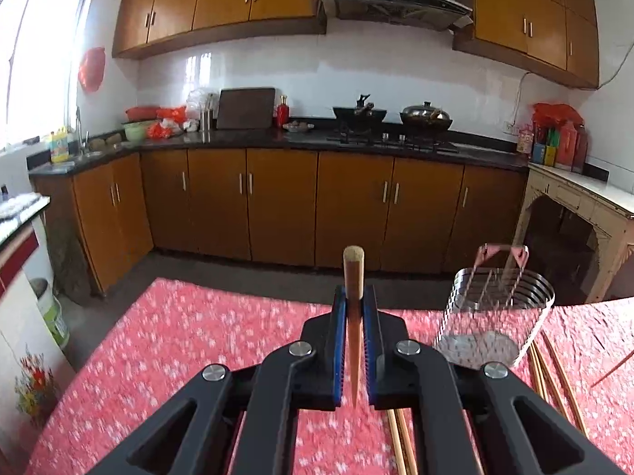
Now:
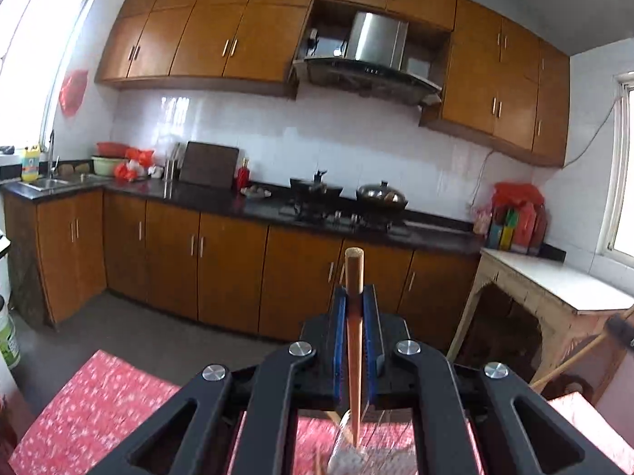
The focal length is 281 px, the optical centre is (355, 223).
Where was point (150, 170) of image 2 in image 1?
[185, 124]
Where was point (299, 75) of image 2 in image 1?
[327, 9]
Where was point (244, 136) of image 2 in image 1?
[277, 76]
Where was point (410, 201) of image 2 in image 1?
[454, 121]
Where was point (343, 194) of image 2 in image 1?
[387, 119]
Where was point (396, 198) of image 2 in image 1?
[441, 116]
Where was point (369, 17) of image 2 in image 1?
out of view
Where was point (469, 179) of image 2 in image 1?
[507, 101]
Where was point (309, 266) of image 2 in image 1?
[362, 188]
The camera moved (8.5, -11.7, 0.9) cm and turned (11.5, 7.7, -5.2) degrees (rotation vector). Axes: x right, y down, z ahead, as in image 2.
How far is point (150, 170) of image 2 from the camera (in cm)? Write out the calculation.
Match in image 1: (185, 124)
Lens distortion: too large to triangulate
Estimated depth ≈ 163.8 cm
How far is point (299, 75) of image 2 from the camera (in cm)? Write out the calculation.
Match in image 1: (327, 9)
Lens distortion: too large to triangulate
Estimated depth ≈ 158.2 cm
